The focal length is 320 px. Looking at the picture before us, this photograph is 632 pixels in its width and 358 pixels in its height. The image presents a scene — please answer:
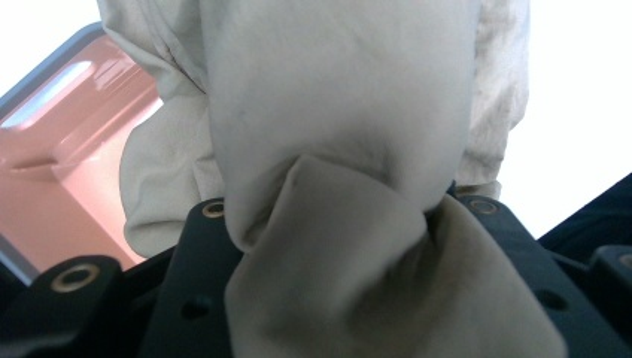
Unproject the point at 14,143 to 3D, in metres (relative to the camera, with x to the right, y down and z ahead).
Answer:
(-0.244, -0.029, 0.259)

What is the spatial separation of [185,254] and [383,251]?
0.042 m

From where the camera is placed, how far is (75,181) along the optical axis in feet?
1.018

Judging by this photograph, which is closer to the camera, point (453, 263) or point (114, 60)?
point (453, 263)

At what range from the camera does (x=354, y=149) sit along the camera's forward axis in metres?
0.073

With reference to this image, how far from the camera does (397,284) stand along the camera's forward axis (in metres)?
0.065

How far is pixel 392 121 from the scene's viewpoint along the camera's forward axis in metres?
0.071

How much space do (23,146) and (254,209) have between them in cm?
30.5

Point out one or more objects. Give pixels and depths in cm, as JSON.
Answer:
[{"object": "bunched cloth", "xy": [343, 149], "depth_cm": 7.3}, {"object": "tub", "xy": [67, 140], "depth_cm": 29.6}]

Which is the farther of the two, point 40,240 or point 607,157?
point 607,157

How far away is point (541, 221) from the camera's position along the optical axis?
33.1 cm

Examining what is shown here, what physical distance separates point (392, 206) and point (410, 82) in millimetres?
27

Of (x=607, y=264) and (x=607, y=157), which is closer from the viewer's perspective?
(x=607, y=264)

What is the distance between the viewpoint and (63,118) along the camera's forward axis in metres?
0.269

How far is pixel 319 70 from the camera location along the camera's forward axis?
70 millimetres

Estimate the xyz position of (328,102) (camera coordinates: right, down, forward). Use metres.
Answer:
(0.003, -0.017, 0.071)

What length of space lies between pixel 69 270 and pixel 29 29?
0.343 m

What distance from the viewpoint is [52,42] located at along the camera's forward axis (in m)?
0.292
